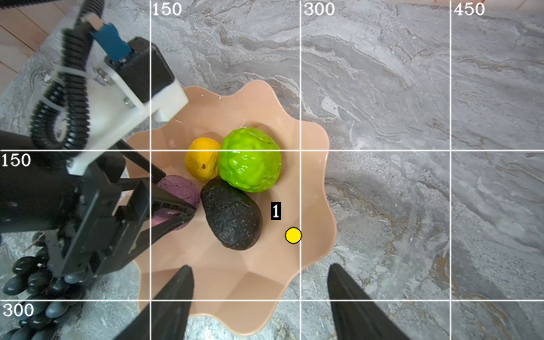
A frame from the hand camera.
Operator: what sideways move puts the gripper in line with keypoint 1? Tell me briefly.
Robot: Around 3.9 centimeters to the right.
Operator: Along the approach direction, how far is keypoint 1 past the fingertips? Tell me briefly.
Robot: Keypoint 1: 8.7 centimeters.
